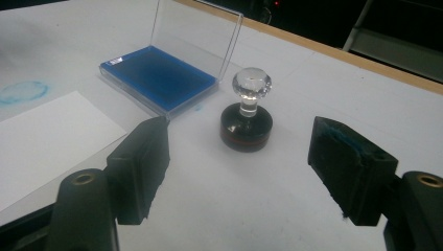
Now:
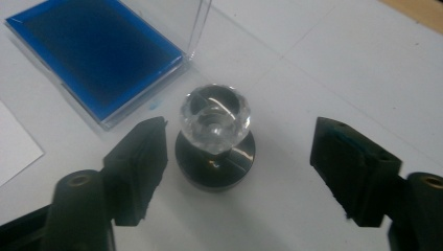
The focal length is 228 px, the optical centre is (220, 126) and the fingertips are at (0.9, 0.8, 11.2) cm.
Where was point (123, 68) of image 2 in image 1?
[177, 86]
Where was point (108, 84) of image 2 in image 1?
[169, 93]
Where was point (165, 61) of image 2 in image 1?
[205, 82]
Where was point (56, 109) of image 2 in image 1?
[132, 110]
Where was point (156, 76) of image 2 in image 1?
[199, 90]
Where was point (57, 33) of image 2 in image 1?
[133, 70]
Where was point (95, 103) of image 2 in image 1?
[162, 102]
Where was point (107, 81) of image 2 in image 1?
[168, 92]
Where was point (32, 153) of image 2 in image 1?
[119, 132]
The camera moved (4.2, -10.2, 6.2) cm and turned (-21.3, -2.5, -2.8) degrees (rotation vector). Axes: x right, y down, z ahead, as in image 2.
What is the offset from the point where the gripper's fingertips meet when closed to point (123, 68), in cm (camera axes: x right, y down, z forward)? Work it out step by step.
In image 1: (177, 86)
Lens distortion: small
Without the rotation = (177, 86) rotated by (21.3, 2.5, 2.8) degrees = (186, -14)
Shift in y = -14 - 68 = -82 px
Pixels from centre = -14 - 126 = -140 px
Depth = (focal length * move down - pixels from centre * move ahead) / shift = (228 * (-10.2) - (-140) * 6.2) / (-82) = (-2325.6 - (-868)) / (-82) = -1457.6 / (-82) = 17.8 cm
Right of the camera = (x - centre x) * depth / focal length = (123 - 220) * 17.8 / 228 = -7.6 cm
Down from the camera = (y - centre y) * depth / focal length = (68 - 126) * 17.8 / 228 = -4.5 cm
From the fingertips = (right, down, depth) - fingertips = (-7.6, -4.5, 17.8) - (0.9, 0.8, 11.2) = (-8.5, -5.3, 6.6) cm
Would the fingertips close on that exact spot? no
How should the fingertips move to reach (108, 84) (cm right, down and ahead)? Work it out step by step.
In image 1: (169, 93)
Lens distortion: small
Without the rotation = (169, 93) rotated by (21.3, 2.5, 2.8) degrees = (177, -5)
Shift in y = -5 - 84 = -89 px
Pixels from centre = -5 - 126 = -131 px
Depth = (focal length * move down - pixels from centre * move ahead) / shift = (228 * (-10.2) - (-131) * 6.2) / (-89) = (-2325.6 - (-812.2)) / (-89) = -1513.4 / (-89) = 17.0 cm
Right of the camera = (x - centre x) * depth / focal length = (108 - 220) * 17.0 / 228 = -8.4 cm
Down from the camera = (y - centre y) * depth / focal length = (84 - 126) * 17.0 / 228 = -3.1 cm
From the fingertips = (right, down, depth) - fingertips = (-8.4, -3.1, 17.0) - (0.9, 0.8, 11.2) = (-9.3, -3.9, 5.8) cm
Would the fingertips close on that exact spot? no
